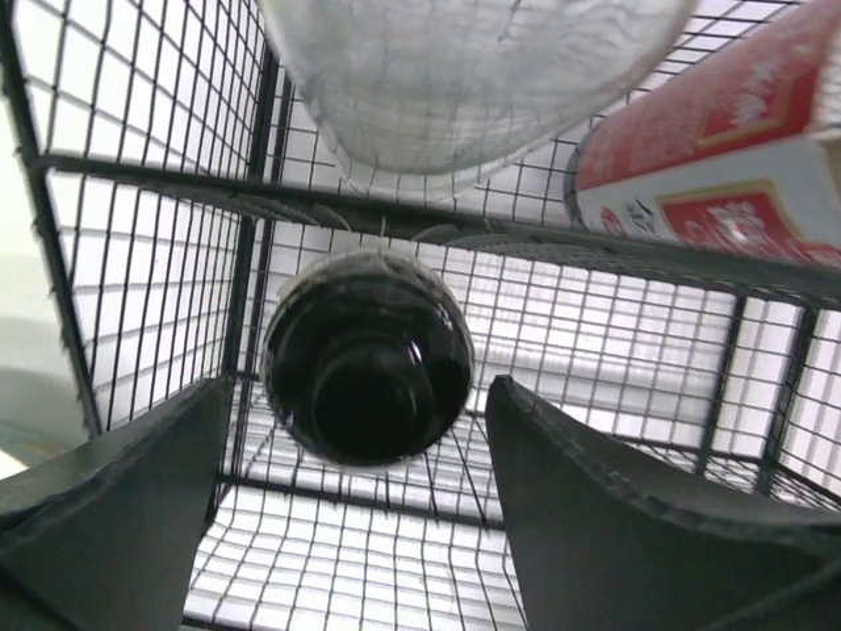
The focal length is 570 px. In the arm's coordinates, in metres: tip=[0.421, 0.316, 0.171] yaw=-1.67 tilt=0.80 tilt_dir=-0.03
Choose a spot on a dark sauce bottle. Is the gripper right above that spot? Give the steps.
Dark sauce bottle: pixel (368, 354)
Going straight down, the gripper lands at: (354, 388)
Error right in the picture ≈ 0.006 m
Error up in the picture ≈ 0.014 m
Picture right, in the arm's axes = (cos(yaw), sin(yaw)) = (cos(-1.67), sin(-1.67)) = (-0.099, -0.995)
Picture up, in the arm's axes = (-sin(yaw), cos(yaw)) = (0.995, -0.099)
Move = error right × picture right + error up × picture up = 0.006 × (-0.099, -0.995) + 0.014 × (0.995, -0.099) = (0.013, -0.007) m
New position = tip + move = (0.421, 0.316) + (0.013, -0.007) = (0.434, 0.309) m
Length of the move = √(0.013² + (-0.007)²) = 0.015 m
Lined up (within 0.02 m)? 0.015 < 0.02, so yes
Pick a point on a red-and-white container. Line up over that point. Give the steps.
Red-and-white container: pixel (750, 163)
Going straight down, the gripper lands at: (354, 388)
Error right in the picture ≈ 0.085 m
Error up in the picture ≈ 0.053 m
Picture right, in the arm's axes = (cos(yaw), sin(yaw)) = (cos(-1.67), sin(-1.67)) = (-0.099, -0.995)
Picture up, in the arm's axes = (-sin(yaw), cos(yaw)) = (0.995, -0.099)
Move = error right × picture right + error up × picture up = 0.085 × (-0.099, -0.995) + 0.053 × (0.995, -0.099) = (0.044, -0.090) m
New position = tip + move = (0.421, 0.316) + (0.044, -0.090) = (0.465, 0.226) m
Length of the move = √(0.044² + (-0.090)²) = 0.100 m
Lined up before moving (within 0.02 m)? 0.100 ≥ 0.02, so no
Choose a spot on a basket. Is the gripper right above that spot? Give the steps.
Basket: pixel (728, 360)
Going straight down, the gripper lands at: (354, 388)
Error right in the picture ≈ 0.178 m
Error up in the picture ≈ -0.015 m (measured parallel to the ground, though from here the point appears above the landing spot)
Picture right, in the arm's axes = (cos(yaw), sin(yaw)) = (cos(-1.67), sin(-1.67)) = (-0.099, -0.995)
Picture up, in the arm's axes = (-sin(yaw), cos(yaw)) = (0.995, -0.099)
Move = error right × picture right + error up × picture up = 0.178 × (-0.099, -0.995) + (-0.015) × (0.995, -0.099) = (-0.033, -0.176) m
New position = tip + move = (0.421, 0.316) + (-0.033, -0.176) = (0.388, 0.140) m
Length of the move = √((-0.033)² + (-0.176)²) = 0.179 m
Lined up (within 0.02 m)? 0.179 ≥ 0.02, so no
